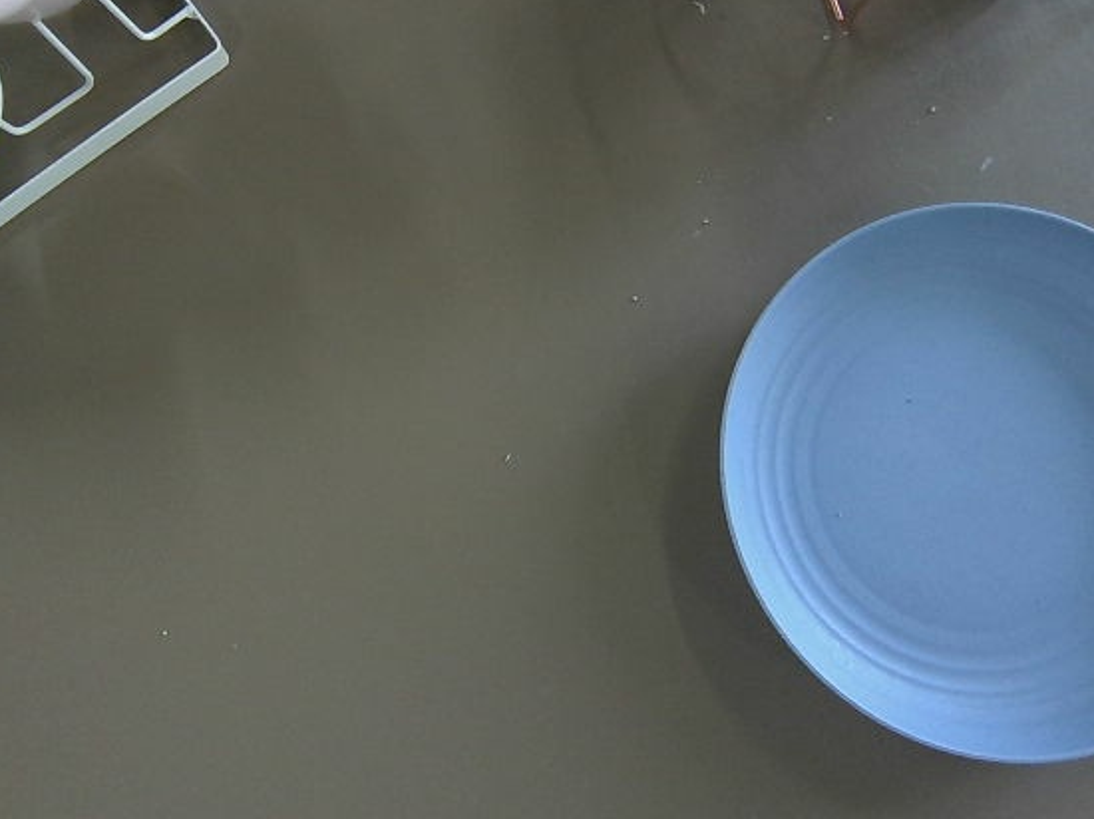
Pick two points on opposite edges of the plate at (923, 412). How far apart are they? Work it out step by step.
Physical size ≈ 21.6 cm
Edges: (923, 209), (923, 742)
Size in pixels = 742 - 209 = 533 px
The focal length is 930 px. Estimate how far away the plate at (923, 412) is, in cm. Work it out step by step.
Depth = focal length * physical size / size in pixels = 930 * 21.6 / 533 = 37.7 cm
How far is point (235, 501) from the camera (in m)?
0.40
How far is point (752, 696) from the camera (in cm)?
38.4
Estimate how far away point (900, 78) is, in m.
0.43
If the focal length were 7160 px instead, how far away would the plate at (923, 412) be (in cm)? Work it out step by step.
Depth = focal length * physical size / size in pixels = 7160 * 21.6 / 533 = 290.2 cm
